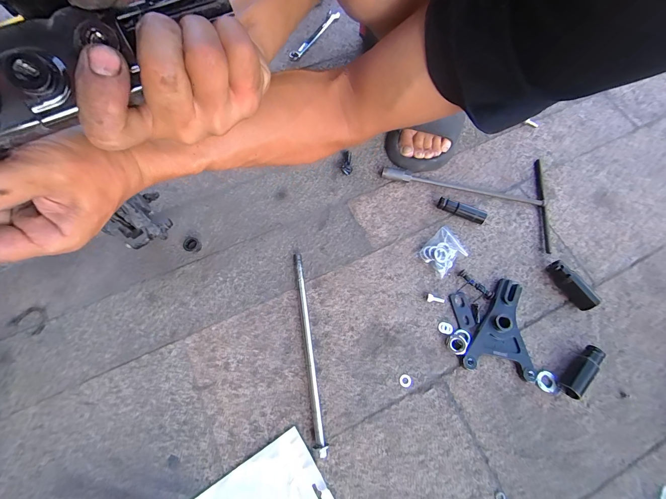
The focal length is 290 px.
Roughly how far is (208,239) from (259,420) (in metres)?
0.272

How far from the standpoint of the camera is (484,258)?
45.9 cm

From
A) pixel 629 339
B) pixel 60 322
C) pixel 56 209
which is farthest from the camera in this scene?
pixel 629 339

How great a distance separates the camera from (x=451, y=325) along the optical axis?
16.62 inches

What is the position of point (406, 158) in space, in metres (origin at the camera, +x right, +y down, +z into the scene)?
(0.127, -0.157, 0.496)

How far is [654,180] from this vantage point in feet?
1.677

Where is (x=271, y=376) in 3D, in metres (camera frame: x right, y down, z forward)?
(-0.084, 0.174, 0.394)

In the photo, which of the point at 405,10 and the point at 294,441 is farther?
the point at 294,441

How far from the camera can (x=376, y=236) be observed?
46.9 centimetres

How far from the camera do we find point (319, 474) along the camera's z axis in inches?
14.01

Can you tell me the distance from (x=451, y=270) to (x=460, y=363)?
0.445 ft

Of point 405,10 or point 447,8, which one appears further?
point 405,10

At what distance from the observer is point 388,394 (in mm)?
393

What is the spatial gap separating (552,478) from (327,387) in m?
0.311

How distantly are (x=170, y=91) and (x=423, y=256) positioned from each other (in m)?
0.390

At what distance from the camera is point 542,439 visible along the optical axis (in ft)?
1.264

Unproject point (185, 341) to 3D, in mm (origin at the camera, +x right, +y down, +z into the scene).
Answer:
(-206, 128, 403)

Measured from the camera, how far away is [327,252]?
0.456m

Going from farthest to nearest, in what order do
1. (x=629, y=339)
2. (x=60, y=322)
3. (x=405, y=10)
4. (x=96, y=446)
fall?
(x=629, y=339) > (x=60, y=322) > (x=96, y=446) > (x=405, y=10)

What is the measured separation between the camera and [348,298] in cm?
43.4

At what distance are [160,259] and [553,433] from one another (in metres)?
0.606

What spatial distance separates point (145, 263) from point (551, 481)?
2.085ft

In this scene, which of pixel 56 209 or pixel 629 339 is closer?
pixel 56 209
